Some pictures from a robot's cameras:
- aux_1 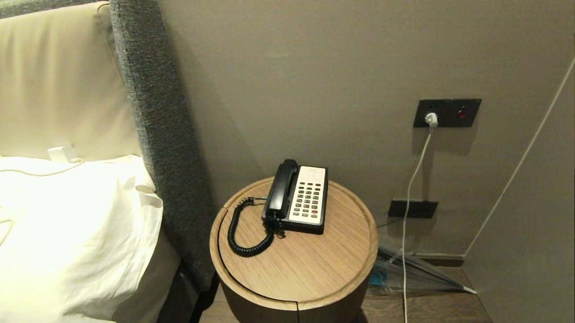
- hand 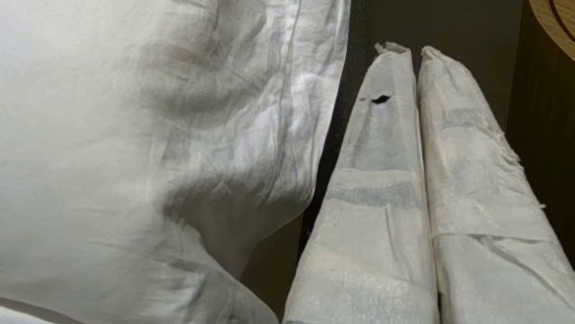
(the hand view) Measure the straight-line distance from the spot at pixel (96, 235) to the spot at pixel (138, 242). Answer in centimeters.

1.7

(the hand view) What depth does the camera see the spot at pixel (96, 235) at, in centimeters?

27.7

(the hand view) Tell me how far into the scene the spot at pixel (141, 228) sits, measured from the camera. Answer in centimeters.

28.0

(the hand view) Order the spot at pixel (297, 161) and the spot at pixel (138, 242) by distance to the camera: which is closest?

spot at pixel (138, 242)

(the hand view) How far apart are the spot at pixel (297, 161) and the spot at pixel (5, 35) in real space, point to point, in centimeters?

17.0

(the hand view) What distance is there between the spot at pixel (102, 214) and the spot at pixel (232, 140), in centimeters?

8.9

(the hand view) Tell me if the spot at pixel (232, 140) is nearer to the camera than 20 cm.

No.

